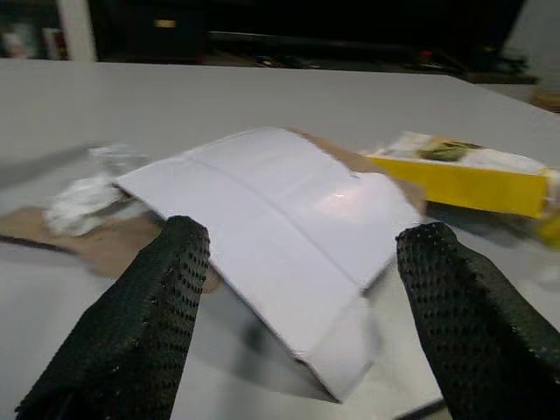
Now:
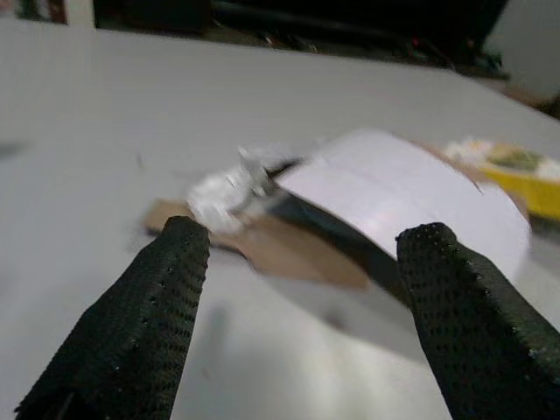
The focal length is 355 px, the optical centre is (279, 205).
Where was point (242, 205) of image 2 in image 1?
[110, 207]
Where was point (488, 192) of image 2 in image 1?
[367, 182]
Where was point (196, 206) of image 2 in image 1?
[50, 209]
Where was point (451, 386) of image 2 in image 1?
on the gripper
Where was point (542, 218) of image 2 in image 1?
[492, 217]
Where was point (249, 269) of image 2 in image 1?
[81, 271]
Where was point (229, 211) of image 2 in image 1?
[89, 213]
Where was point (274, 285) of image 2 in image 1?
[98, 288]
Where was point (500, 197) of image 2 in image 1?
[383, 186]
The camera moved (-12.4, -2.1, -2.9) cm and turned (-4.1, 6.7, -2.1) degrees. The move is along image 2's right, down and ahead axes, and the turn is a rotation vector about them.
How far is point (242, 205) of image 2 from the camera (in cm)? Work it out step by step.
Same point in image 1: (110, 207)
Lens distortion: small
Corrected for the turn = (110, 207) rotated by (4.1, -6.7, 2.1) degrees = (56, 173)
Shift in x = 56 − 242 = -186 px
Pixels from centre = 56 − 279 = -223 px
Depth = (focal length × move right − pixels from centre × move ahead) / shift = (355 × (-12.4) − (-223) × (-2.9)) / (-186) = (-4402 − 646.7) / (-186) = -5048.7 / (-186) = 27.1 cm
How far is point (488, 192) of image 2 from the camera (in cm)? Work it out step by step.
Same point in image 1: (367, 182)
Lens distortion: small
Corrected for the turn = (367, 182) rotated by (4.1, -6.7, 2.1) degrees = (326, 160)
Shift in x = 326 − 488 = -162 px
Pixels from centre = 326 − 279 = 47 px
Depth = (focal length × move right − pixels from centre × move ahead) / shift = (355 × (-12.4) − 47 × (-2.9)) / (-162) = (-4402 − (-136.3)) / (-162) = -4265.7 / (-162) = 26.3 cm
